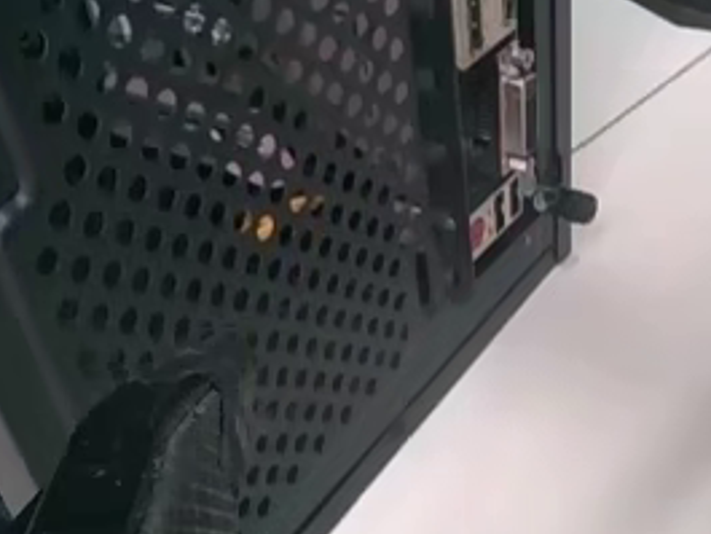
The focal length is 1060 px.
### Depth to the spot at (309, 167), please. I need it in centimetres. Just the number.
22.5

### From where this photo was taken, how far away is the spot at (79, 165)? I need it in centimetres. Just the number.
17.5

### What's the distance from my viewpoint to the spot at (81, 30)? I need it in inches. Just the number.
6.5

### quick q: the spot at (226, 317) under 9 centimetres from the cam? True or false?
False.

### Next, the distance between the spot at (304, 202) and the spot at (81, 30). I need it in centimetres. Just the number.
7.1

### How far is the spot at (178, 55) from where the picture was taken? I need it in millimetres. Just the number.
186

